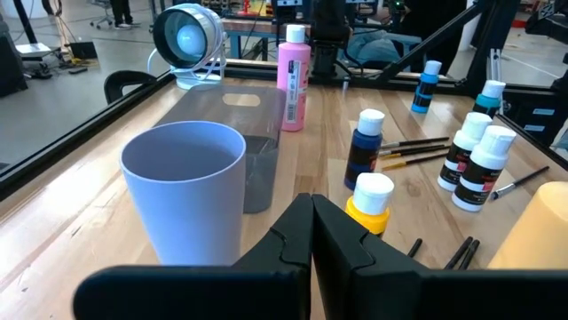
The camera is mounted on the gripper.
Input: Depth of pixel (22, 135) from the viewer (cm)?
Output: 223.9 cm
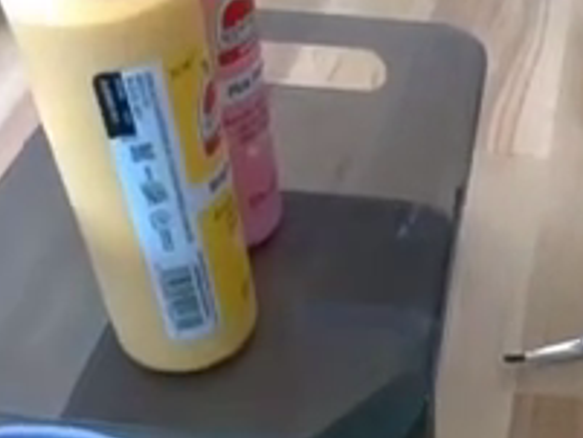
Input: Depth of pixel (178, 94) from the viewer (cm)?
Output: 27.5 cm
